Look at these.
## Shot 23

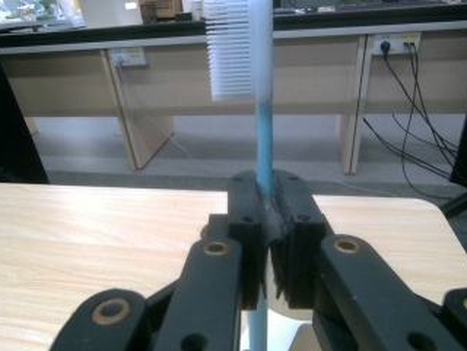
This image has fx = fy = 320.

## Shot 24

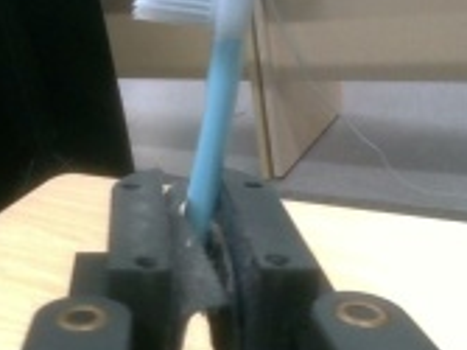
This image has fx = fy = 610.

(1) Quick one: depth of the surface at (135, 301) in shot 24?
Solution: ~0.08m
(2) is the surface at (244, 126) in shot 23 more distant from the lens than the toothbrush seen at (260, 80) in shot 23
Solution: Yes
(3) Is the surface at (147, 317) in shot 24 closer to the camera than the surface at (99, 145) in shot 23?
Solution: Yes
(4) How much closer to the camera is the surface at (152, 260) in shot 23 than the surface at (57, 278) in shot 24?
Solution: 0.14m
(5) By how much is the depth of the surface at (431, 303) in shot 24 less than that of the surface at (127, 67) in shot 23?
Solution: 1.04m
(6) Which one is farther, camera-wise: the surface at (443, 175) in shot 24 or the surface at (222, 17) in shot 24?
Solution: The surface at (443, 175) in shot 24
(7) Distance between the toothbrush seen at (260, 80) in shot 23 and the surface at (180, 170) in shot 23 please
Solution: ~1.64m
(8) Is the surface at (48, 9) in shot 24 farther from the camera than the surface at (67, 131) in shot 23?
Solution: No
